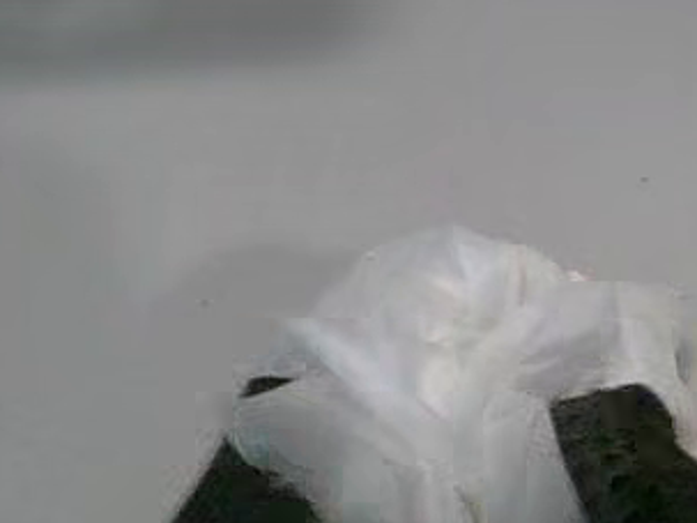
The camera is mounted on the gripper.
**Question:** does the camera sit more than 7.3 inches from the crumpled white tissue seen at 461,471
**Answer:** no

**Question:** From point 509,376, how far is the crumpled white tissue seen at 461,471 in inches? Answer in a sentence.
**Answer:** It's about 0.7 inches.

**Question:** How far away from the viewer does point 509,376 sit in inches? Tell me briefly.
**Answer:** Somewhere near 3.8 inches.

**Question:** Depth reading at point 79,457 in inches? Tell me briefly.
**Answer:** About 4.2 inches from the camera.

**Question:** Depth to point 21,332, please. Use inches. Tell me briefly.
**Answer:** Roughly 4.9 inches from the viewpoint.

